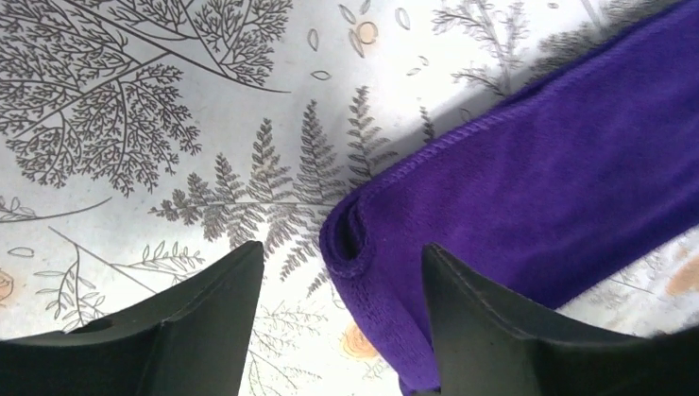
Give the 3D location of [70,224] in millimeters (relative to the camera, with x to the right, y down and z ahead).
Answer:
(-97, 9, 139)

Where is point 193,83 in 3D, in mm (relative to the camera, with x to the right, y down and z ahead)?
(-50, -37, 130)

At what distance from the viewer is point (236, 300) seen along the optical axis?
0.389 ft

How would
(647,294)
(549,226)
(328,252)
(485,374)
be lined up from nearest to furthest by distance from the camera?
(485,374) → (328,252) → (549,226) → (647,294)

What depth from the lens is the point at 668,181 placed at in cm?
22.6

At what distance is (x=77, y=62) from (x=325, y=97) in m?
0.077

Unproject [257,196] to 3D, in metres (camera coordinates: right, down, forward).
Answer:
(-0.036, -0.001, 0.158)

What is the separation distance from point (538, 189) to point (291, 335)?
0.140 metres

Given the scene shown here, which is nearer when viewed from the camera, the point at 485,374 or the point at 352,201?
the point at 485,374

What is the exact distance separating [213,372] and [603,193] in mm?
207

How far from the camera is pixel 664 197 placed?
0.760 feet

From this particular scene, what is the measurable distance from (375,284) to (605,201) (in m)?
0.141

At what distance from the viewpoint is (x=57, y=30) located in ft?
0.363

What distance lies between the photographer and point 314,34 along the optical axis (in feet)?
0.443

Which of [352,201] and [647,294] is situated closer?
[352,201]

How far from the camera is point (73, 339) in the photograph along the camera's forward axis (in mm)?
62

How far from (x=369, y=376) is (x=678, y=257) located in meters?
0.258

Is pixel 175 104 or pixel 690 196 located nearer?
pixel 175 104

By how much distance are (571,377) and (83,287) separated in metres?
0.164

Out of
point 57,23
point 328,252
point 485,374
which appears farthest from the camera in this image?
point 328,252

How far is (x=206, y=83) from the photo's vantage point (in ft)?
0.430

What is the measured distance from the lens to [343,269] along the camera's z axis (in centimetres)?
15.7

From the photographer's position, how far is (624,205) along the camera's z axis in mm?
223
